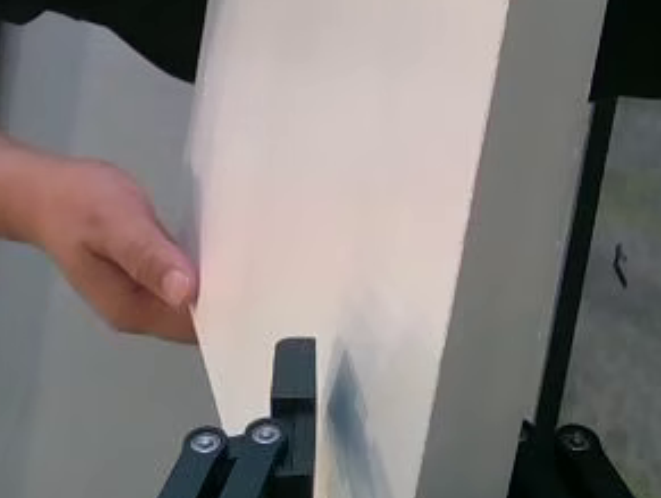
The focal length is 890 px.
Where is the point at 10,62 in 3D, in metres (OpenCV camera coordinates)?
(-0.455, -0.265, 1.241)

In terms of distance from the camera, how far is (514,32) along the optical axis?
0.12 m

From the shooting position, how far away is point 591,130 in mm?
1507

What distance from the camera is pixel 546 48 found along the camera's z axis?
125mm

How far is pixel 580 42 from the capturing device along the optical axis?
124mm

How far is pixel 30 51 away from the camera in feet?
4.08

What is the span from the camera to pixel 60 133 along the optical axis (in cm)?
128.3

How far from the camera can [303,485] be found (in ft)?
0.51

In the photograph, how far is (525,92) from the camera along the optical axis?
0.13 m

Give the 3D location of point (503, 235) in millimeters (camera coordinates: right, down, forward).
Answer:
(25, -2, 129)

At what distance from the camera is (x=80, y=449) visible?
140.5 cm
